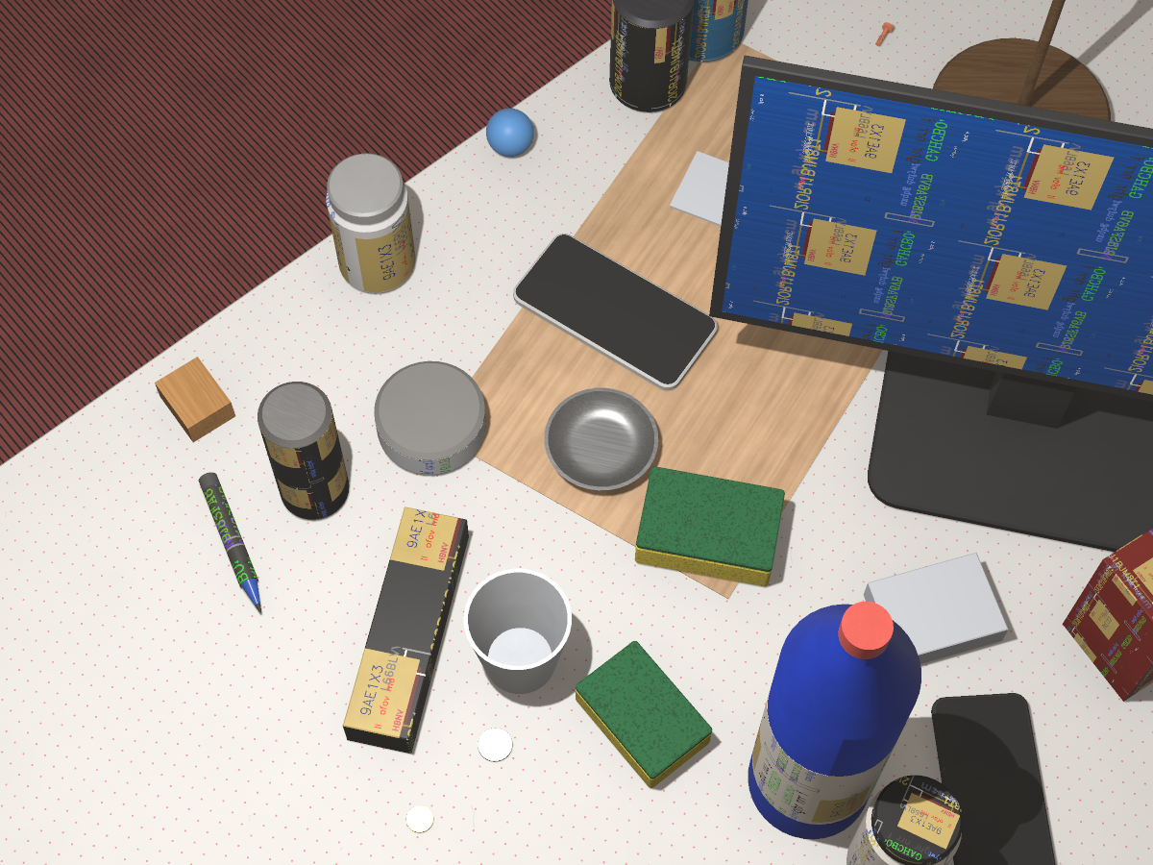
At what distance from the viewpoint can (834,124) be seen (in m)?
1.25

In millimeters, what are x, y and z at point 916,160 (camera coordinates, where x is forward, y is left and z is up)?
(1265, -215, 172)

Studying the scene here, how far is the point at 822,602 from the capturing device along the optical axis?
1.50m

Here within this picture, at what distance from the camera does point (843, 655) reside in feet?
3.86

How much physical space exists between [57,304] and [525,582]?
118.9cm

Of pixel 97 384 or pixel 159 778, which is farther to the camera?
pixel 97 384

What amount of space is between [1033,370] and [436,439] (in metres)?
0.45

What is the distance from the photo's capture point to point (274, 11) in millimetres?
2622

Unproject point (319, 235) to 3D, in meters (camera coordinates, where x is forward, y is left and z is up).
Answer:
(2.469, 0.318, 0.243)

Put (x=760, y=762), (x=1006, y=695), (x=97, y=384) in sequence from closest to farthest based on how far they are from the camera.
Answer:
1. (x=760, y=762)
2. (x=1006, y=695)
3. (x=97, y=384)

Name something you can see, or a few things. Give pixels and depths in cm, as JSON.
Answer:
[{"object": "can", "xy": [430, 417], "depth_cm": 152.5}]

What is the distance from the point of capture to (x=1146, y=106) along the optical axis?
5.576 feet

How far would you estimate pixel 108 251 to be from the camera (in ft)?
8.06

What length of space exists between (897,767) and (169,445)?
0.60m

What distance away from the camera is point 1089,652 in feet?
4.83

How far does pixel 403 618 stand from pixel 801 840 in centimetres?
32.7

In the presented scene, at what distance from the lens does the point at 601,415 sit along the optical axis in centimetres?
156.1
